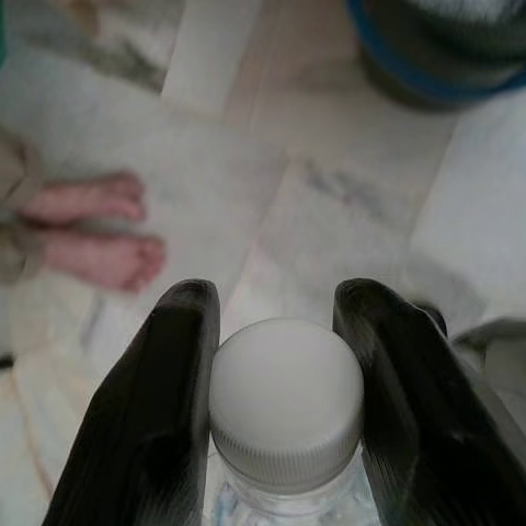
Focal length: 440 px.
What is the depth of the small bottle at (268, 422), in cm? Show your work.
Physical size ≈ 2.5 cm
Edges: (211, 424), (361, 421)
Size in pixels = √((361 - 211)² + (424 - 421)²) = 150 px
Depth = focal length × physical size / size in pixels = 440 × 2.5 / 150 = 7.3 cm
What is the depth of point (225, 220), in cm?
66.1
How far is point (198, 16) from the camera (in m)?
0.682
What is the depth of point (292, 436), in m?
0.069
